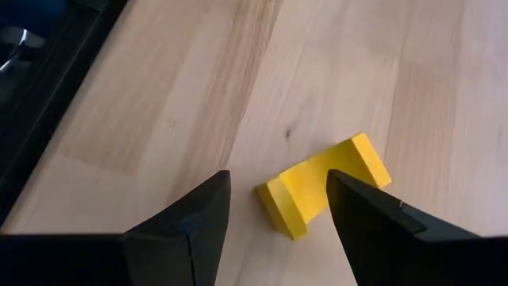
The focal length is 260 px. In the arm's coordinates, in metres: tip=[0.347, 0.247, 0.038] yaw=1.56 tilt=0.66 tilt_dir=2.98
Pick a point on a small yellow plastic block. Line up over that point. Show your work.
Small yellow plastic block: at (294, 193)
Where the gripper would land: (272, 190)
Error right in the picture ≈ 0.012 m
Error up in the picture ≈ -0.001 m
Picture right, in the arm's axes = (cos(yaw), sin(yaw)) = (cos(1.56), sin(1.56)) = (0.011, 1.000)
Picture up, in the arm's axes = (-sin(yaw), cos(yaw)) = (-1.000, 0.011)
Move = error right × picture right + error up × picture up = 0.012 × (0.011, 1.000) + (-0.001) × (-1.000, 0.011) = (0.001, 0.012) m
New position = tip + move = (0.347, 0.247) + (0.001, 0.012) = (0.348, 0.259) m
Distance to move = √(0.001² + 0.012²) = 0.012 m
Lined up before moving (within 0.02 m)? 0.012 < 0.02, so yes
